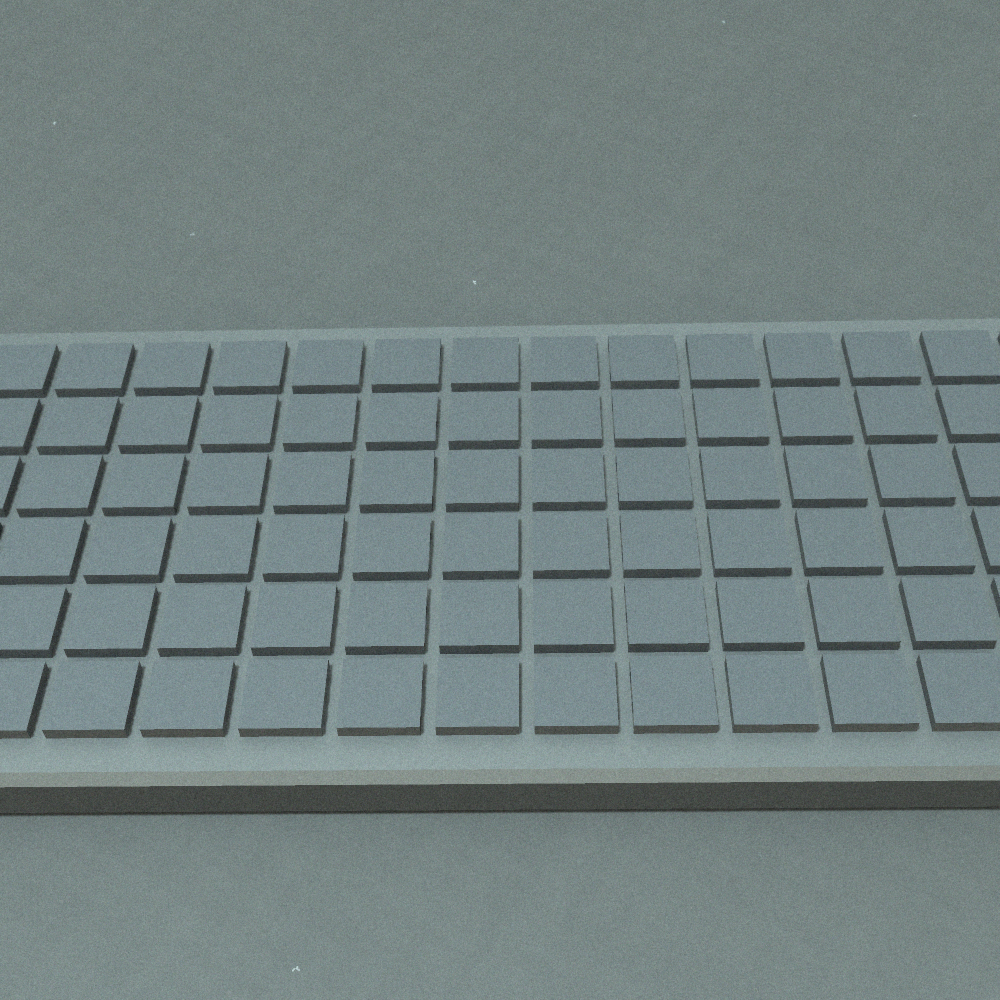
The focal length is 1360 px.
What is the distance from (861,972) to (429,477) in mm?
134

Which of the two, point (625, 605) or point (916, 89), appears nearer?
point (625, 605)

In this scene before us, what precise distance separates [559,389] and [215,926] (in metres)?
0.144

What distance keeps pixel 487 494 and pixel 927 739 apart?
0.104 metres

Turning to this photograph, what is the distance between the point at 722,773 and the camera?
0.844ft

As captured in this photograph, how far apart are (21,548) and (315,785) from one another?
88 millimetres

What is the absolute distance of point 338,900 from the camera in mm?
256

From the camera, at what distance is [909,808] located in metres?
0.266

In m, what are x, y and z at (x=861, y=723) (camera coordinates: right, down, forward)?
(0.069, 0.042, 0.259)

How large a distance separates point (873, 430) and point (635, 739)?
0.322 feet

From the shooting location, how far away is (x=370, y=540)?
0.960 feet

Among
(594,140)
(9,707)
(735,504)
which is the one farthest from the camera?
(594,140)

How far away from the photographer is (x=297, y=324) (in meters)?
0.365

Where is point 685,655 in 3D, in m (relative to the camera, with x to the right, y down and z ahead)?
(0.037, 0.031, 0.274)

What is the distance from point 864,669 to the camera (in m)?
0.267

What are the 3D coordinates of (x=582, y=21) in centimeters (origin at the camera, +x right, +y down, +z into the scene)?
(2.8, -16.3, 46.5)

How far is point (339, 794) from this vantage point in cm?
26.2

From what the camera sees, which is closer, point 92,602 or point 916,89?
point 92,602

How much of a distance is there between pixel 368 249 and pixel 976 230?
0.171 meters

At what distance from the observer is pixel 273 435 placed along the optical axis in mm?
317

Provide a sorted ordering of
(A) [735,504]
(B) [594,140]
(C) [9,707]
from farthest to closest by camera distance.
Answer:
(B) [594,140]
(A) [735,504]
(C) [9,707]

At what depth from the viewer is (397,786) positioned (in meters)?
0.259
